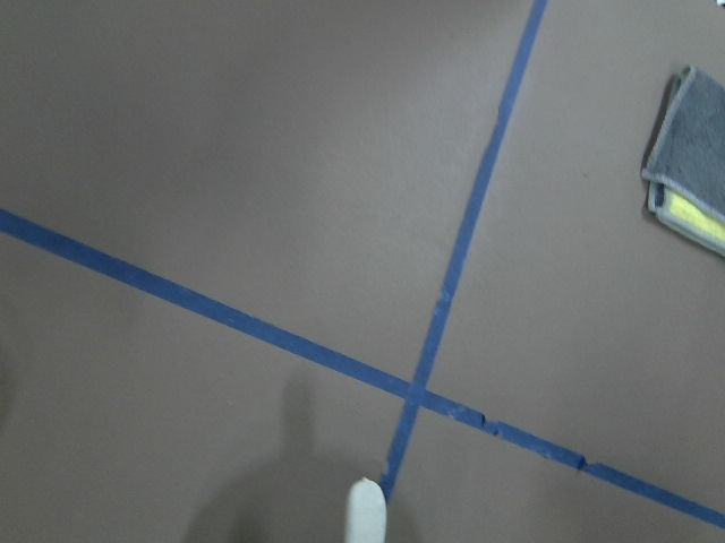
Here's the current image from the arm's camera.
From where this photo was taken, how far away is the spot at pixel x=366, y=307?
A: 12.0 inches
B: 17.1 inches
A
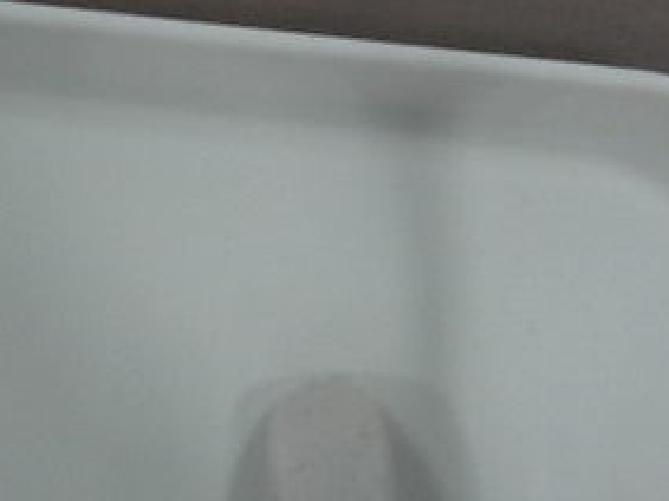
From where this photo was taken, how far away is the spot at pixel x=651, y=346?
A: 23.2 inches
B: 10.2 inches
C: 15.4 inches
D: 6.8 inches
D
